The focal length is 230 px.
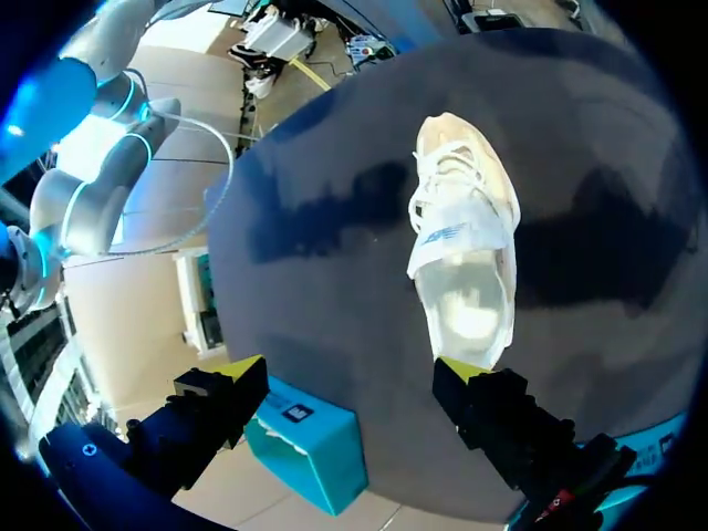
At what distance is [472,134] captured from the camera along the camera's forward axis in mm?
187

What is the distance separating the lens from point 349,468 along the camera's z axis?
14.87 inches

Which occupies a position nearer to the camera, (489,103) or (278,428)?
(489,103)

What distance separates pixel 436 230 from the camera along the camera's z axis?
14.0cm

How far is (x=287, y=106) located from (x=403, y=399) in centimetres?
205.9

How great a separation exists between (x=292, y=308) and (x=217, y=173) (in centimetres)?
196.8

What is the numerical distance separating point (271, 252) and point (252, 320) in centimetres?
23.1

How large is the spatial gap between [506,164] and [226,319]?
894mm

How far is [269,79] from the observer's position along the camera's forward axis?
155.0 cm

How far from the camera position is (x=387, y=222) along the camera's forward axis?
0.325m

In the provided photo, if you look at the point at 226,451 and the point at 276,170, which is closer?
the point at 276,170

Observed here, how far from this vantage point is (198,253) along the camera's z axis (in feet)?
4.729

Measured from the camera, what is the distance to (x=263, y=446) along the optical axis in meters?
0.567

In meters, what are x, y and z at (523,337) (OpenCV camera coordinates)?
(0.213, 0.083, 0.224)

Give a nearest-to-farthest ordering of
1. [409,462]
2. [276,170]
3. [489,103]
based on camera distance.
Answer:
[489,103] → [409,462] → [276,170]

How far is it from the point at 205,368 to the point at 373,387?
7.673ft

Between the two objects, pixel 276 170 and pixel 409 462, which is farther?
pixel 276 170

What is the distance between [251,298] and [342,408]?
0.372 m

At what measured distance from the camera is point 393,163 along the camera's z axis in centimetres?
30.4

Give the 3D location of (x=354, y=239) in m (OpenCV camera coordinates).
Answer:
(0.004, -0.049, 0.364)

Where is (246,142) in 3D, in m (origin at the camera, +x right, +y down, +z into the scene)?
(-1.032, -1.256, 1.865)

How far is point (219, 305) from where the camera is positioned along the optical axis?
78.9cm

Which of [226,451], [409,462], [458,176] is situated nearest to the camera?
[458,176]
